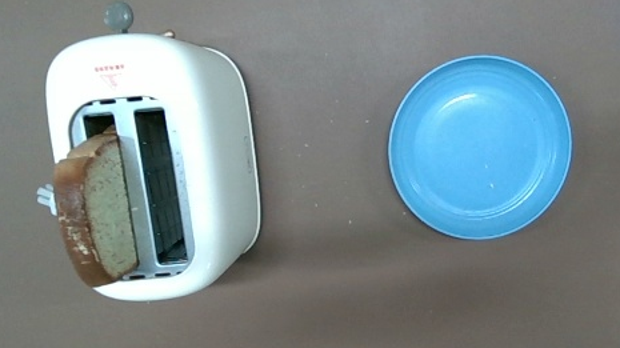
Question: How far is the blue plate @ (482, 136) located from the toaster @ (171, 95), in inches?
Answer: Roughly 12.8 in.

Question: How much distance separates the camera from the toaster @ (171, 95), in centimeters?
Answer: Approximately 41.0 cm.

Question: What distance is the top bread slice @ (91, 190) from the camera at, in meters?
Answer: Its depth is about 0.363 m.

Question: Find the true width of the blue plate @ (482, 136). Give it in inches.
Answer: Looks like 7.8 in.

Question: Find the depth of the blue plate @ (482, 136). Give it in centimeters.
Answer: Its depth is about 57.3 cm.

